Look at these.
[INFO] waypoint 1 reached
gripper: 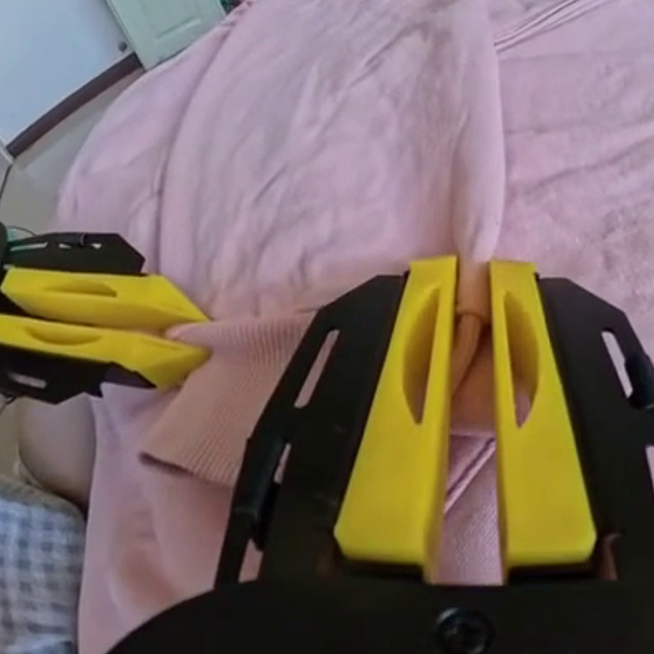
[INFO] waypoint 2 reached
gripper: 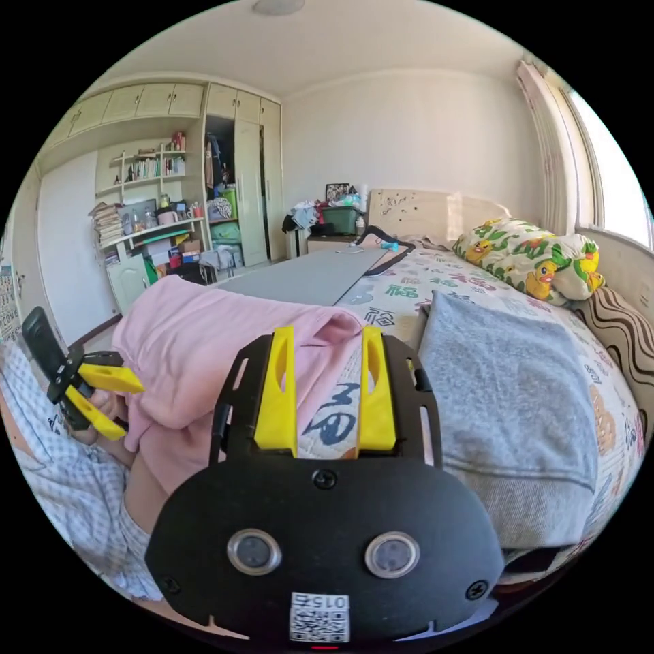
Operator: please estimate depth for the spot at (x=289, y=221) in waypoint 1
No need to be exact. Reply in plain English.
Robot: The spot at (x=289, y=221) in waypoint 1 appears at a camera distance of 0.25 m.
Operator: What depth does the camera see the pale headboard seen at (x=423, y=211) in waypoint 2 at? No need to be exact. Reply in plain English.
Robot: By my estimate, the pale headboard seen at (x=423, y=211) in waypoint 2 is 1.94 m from the camera.
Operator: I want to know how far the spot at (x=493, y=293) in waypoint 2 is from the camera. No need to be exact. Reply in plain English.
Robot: The estimated depth of the spot at (x=493, y=293) in waypoint 2 from the camera is 0.61 m.
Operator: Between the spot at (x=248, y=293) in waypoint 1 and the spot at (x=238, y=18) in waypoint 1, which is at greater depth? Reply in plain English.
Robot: Of the spot at (x=248, y=293) in waypoint 1 and the spot at (x=238, y=18) in waypoint 1, the more remote from the camera is the spot at (x=238, y=18) in waypoint 1.
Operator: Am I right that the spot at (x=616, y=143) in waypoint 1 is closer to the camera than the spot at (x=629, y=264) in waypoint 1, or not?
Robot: no
